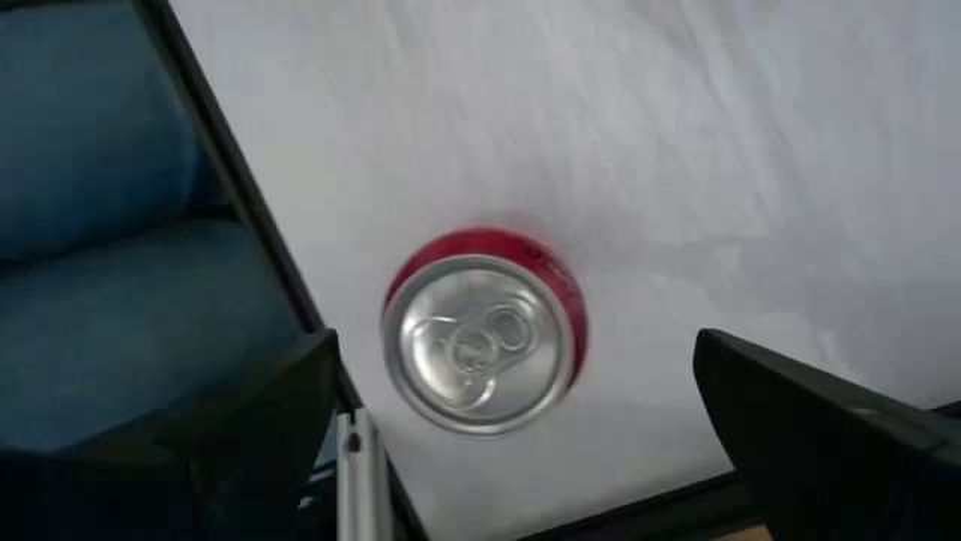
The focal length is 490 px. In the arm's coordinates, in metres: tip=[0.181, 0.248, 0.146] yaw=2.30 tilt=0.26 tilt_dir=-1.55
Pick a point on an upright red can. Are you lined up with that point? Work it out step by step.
Upright red can: pixel (481, 350)
Where the gripper would land: (537, 316)
Offset right in the picture ~ -0.015 m
Offset up in the picture ~ -0.011 m
Picture right, in the arm's axes = (cos(yaw), sin(yaw)) = (cos(2.30), sin(2.30)) = (-0.666, 0.746)
Picture up, in the arm's axes = (-sin(yaw), cos(yaw)) = (-0.746, -0.666)
Move = offset right * picture right + offset up * picture up = -0.015 * (-0.666, 0.746) + (-0.011) * (-0.746, -0.666) = (0.018, -0.004) m
Goal = tip + move = (0.181, 0.248) + (0.018, -0.004) = (0.199, 0.244) m
Distance to move = sqrt(0.018**2 + (-0.004)**2) = 0.018 m
Lined up (within 0.02 m)? 0.018 < 0.02, so yes
